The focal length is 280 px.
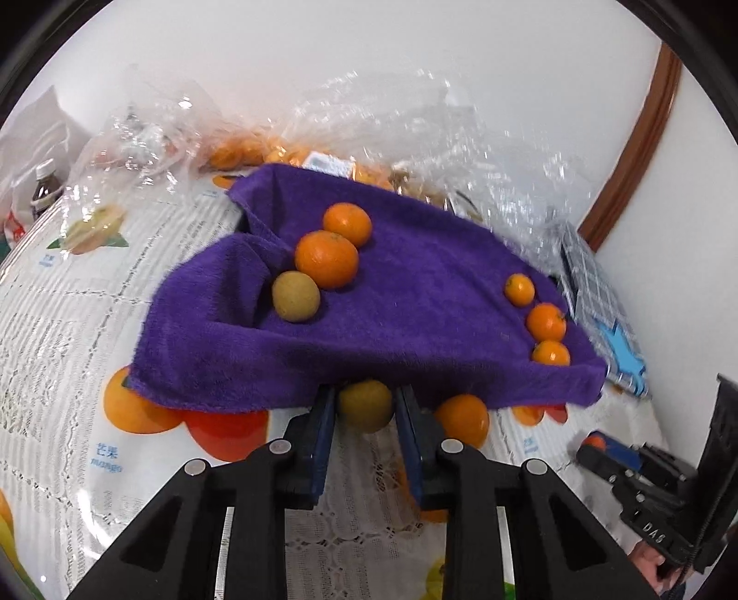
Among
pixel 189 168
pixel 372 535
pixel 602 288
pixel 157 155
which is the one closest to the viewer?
pixel 372 535

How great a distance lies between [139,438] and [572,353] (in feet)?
1.136

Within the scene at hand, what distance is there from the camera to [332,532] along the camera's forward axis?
9.3cm

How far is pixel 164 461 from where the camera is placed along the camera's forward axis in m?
0.085

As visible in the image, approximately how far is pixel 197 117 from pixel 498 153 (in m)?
0.371

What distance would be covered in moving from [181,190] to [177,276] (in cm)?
17.3

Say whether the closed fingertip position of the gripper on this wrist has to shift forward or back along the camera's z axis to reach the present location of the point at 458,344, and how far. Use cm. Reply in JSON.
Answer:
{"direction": "forward", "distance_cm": 6.6}

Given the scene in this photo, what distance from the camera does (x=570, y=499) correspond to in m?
0.048

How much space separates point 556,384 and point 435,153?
1.060 feet

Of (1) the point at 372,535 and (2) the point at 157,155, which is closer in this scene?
(1) the point at 372,535

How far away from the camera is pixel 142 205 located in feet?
0.594

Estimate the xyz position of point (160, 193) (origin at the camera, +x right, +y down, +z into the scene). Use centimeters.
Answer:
(-18.7, -11.6, 19.1)

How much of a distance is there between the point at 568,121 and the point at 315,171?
1.746 feet

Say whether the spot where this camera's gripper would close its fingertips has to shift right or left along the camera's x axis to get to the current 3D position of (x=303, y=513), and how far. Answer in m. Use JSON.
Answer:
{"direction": "left", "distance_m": 0.025}

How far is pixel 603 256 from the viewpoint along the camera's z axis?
1.705 ft

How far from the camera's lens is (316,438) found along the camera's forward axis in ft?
0.276

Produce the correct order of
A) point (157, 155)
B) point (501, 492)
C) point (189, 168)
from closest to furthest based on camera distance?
point (501, 492) → point (157, 155) → point (189, 168)

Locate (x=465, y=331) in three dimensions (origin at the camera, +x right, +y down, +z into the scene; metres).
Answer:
(0.078, 0.009, 0.210)

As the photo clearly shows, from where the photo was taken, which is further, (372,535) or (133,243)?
(133,243)

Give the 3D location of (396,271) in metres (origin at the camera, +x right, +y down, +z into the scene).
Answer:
(0.026, -0.040, 0.230)

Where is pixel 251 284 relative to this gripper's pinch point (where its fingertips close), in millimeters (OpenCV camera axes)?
(-59, -53, 9)

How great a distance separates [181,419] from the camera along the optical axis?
0.101 m

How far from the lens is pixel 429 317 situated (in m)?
0.205

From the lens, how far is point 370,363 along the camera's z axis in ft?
0.395

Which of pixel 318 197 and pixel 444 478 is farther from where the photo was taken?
pixel 318 197

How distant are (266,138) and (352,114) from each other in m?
0.116

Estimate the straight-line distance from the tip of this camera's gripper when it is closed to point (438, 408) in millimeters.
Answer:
41
